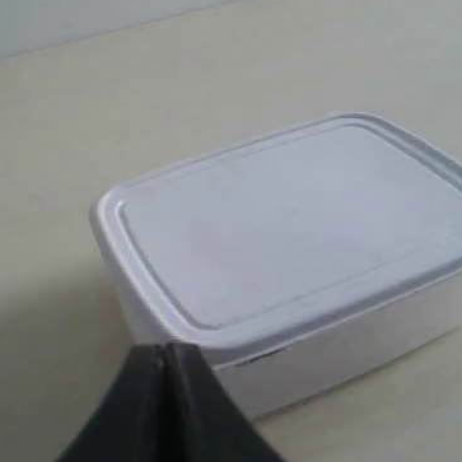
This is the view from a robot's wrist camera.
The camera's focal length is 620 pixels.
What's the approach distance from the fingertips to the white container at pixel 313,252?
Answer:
16.5 cm in the pointing direction.
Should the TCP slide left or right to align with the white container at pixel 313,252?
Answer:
Should be right.
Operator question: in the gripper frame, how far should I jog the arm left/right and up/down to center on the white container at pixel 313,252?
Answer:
Shift 7.0 cm to the right and 4.2 cm down.
